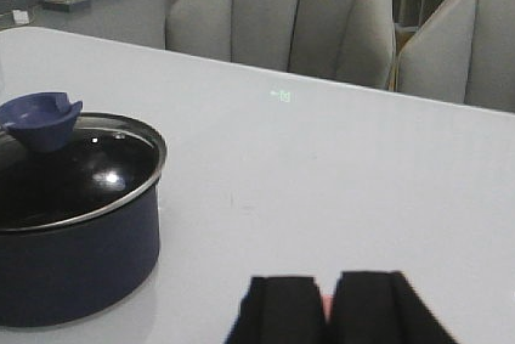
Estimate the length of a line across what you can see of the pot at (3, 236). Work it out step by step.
Actual span ~ 17.1 cm
Edges: (47, 94), (47, 325)
Span in pixels = 325 - 94 = 231 px
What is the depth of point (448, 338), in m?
0.092
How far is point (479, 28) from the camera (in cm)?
110.8
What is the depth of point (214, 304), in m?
0.467
